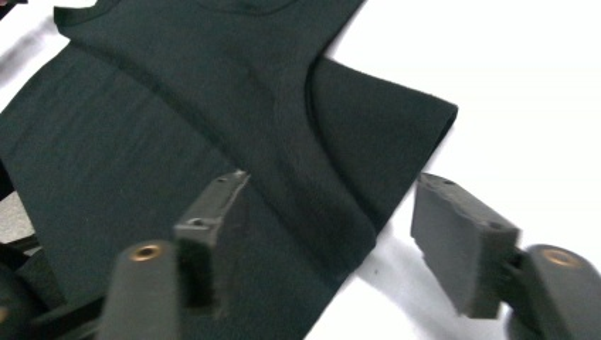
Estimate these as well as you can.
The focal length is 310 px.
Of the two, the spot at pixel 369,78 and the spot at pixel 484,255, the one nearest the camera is the spot at pixel 484,255.
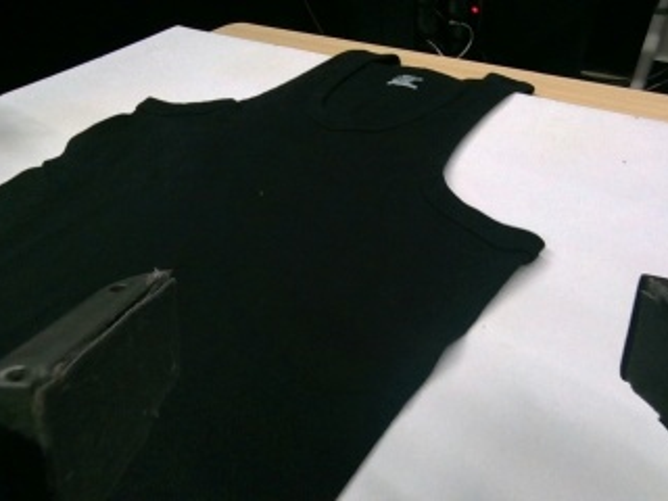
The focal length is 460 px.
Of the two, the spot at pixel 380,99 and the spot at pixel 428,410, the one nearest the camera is the spot at pixel 428,410.
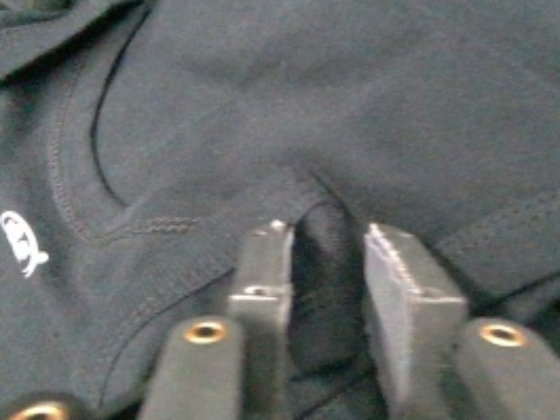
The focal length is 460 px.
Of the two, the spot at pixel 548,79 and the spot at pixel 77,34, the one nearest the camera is the spot at pixel 548,79.
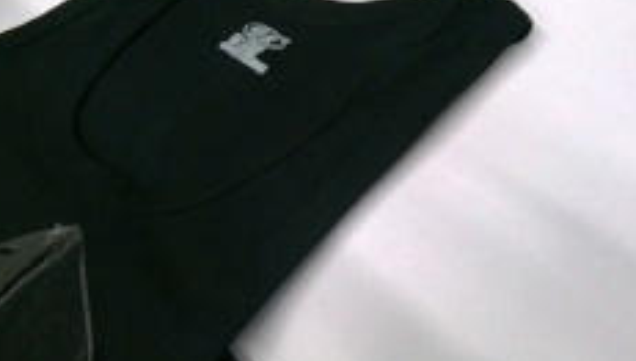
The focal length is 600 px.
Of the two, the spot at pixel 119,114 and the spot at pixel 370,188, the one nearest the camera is the spot at pixel 370,188.
